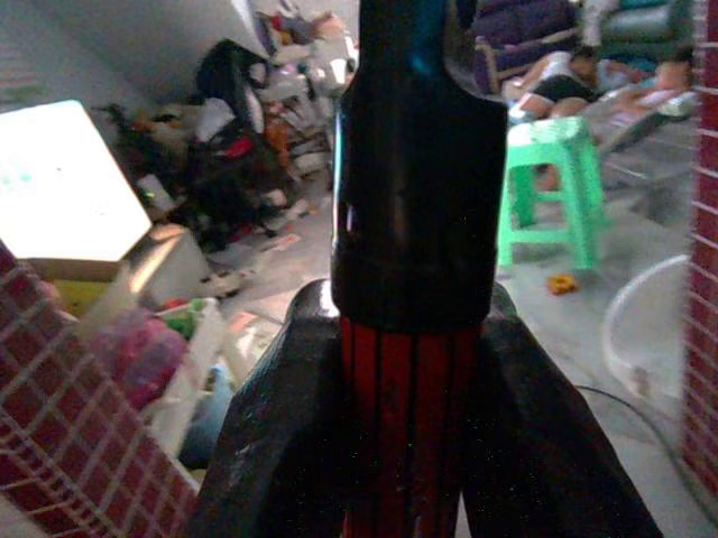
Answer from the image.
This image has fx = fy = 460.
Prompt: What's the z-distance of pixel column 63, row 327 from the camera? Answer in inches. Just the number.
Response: 24.4

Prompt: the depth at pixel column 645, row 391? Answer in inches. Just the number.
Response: 36.3

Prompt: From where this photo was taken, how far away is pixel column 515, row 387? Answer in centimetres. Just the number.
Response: 6.0

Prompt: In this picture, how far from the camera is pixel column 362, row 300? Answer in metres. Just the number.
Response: 0.061

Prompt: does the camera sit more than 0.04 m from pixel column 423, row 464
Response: Yes.

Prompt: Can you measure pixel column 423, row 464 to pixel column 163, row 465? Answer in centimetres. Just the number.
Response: 80.3

